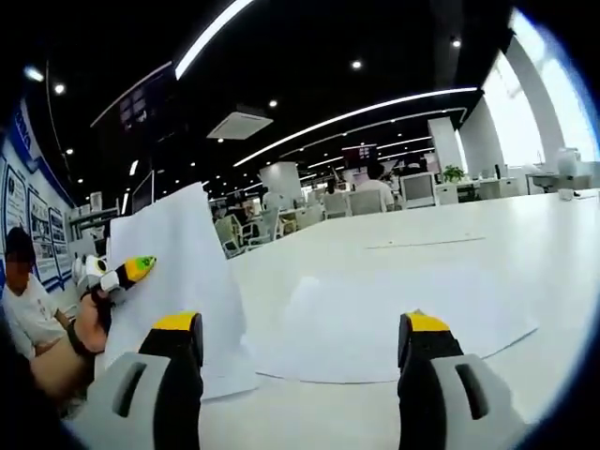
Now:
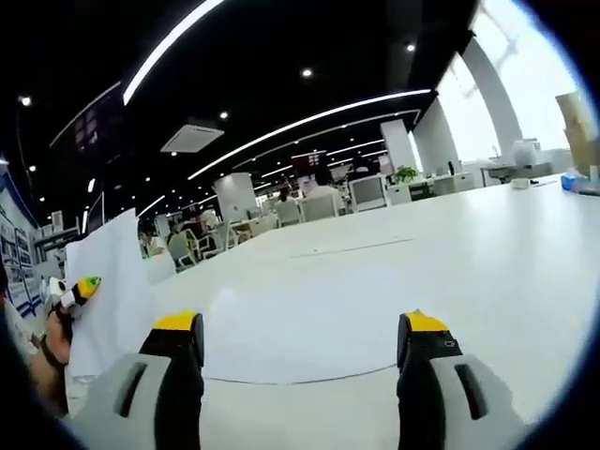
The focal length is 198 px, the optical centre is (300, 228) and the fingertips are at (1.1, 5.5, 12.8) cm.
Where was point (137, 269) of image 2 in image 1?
[209, 250]
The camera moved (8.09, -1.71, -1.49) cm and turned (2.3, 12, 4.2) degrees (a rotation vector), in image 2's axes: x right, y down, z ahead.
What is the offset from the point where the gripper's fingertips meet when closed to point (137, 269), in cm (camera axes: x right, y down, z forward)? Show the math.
Match in image 1: (209, 250)
Lens distortion: too large to triangulate
Estimated depth ≈ 20.3 cm
Right of the camera ≈ -22.8 cm
Down from the camera ≈ 5.8 cm
From the fingertips = (right, down, depth) − fingertips = (-22.8, 5.8, 20.3) − (1.1, 5.5, 12.8) = (-23.9, 0.3, 7.5) cm
Between the fingers? no
